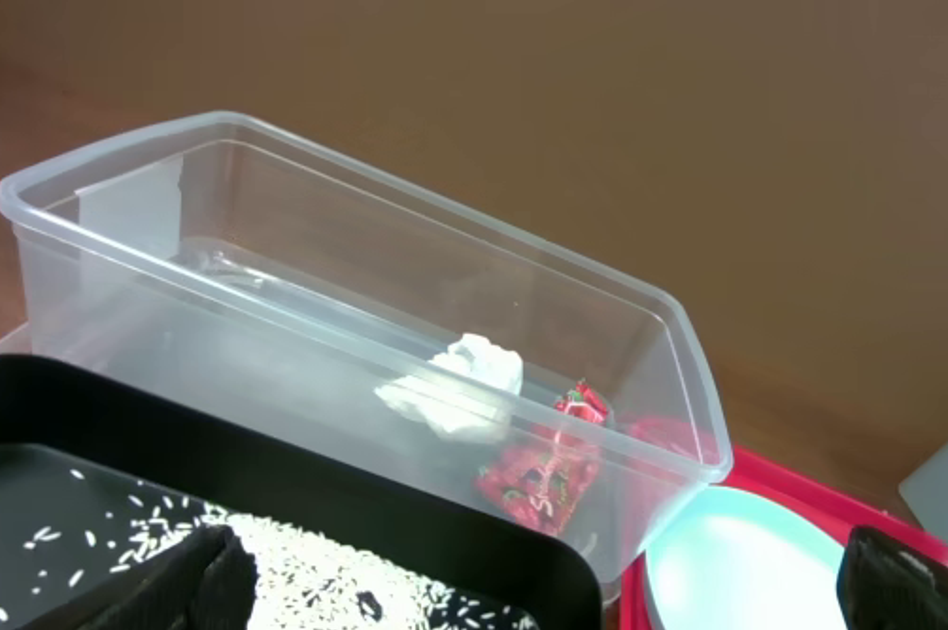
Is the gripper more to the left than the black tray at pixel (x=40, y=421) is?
No
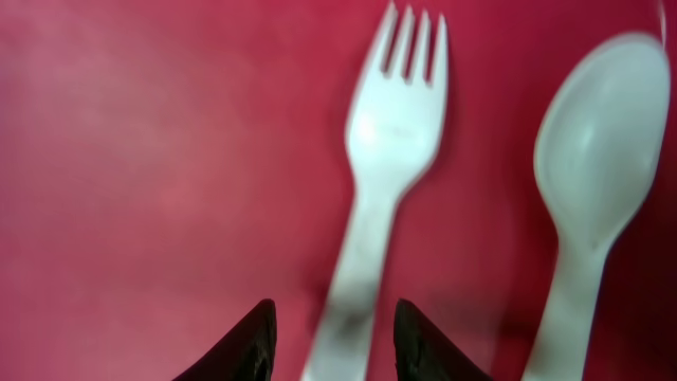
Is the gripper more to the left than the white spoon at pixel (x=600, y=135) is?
Yes
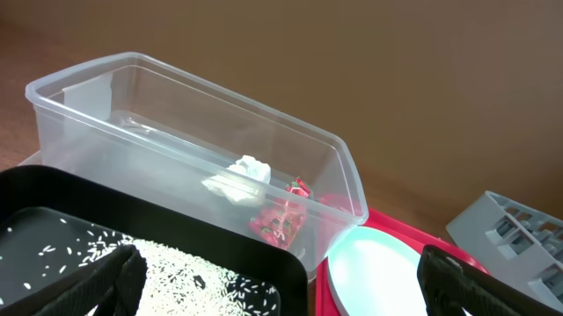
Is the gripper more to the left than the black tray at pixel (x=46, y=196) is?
No
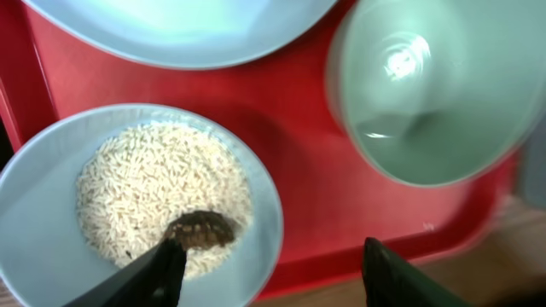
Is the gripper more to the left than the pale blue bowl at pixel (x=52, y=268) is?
No
